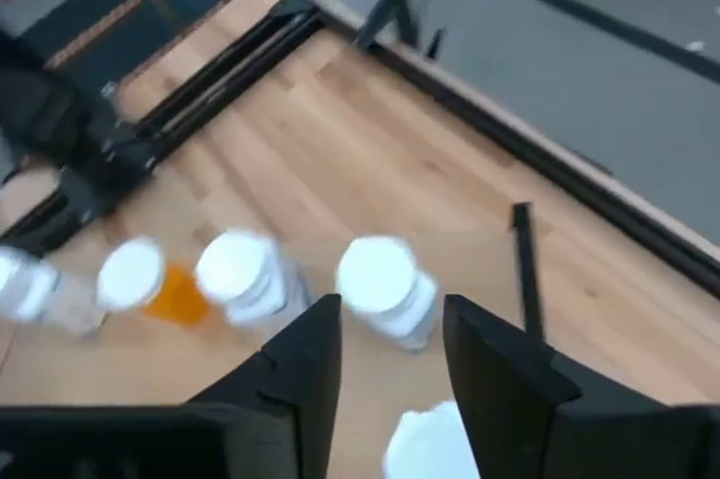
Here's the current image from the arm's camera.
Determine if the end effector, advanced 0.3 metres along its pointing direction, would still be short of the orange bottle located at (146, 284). nope
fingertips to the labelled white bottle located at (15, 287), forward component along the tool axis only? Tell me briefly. Roughly 0.157 metres ahead of the tips.
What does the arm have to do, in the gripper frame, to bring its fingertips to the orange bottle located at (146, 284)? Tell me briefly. Go 0.138 metres left, 0.068 metres down and 0.145 metres forward.
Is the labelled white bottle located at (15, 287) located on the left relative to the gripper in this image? yep
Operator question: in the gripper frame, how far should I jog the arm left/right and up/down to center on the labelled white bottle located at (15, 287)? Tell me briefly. Go 0.230 metres left and 0.077 metres down.
